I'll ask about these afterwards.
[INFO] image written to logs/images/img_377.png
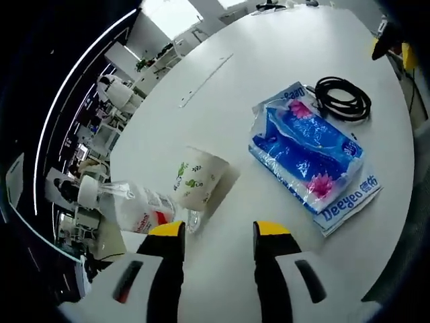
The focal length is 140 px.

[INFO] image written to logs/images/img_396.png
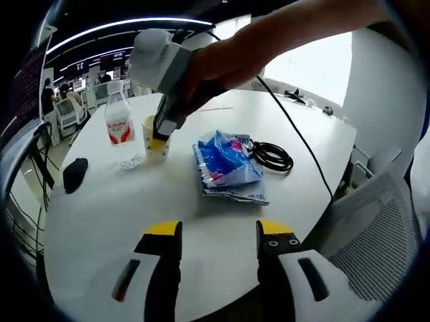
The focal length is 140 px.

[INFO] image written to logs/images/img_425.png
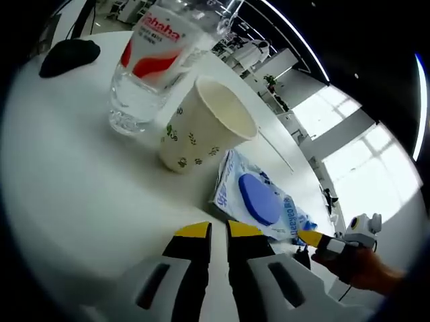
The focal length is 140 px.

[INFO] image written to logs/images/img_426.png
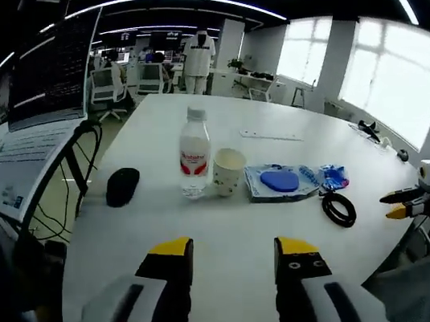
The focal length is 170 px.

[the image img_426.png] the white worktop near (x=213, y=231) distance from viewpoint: 274 mm.
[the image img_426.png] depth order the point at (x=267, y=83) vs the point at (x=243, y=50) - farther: The point at (x=243, y=50).
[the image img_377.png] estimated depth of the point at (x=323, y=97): 154 mm.
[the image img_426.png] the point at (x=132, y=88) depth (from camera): 2563 mm.
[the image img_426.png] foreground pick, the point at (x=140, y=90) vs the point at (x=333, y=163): The point at (x=333, y=163).
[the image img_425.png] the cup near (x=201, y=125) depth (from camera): 89 mm.
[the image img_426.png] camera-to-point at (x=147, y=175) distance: 374 mm.
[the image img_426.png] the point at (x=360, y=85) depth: 1805 mm.
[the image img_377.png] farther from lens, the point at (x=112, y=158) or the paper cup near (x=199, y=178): The point at (x=112, y=158).
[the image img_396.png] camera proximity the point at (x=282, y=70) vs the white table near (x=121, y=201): The white table near (x=121, y=201).
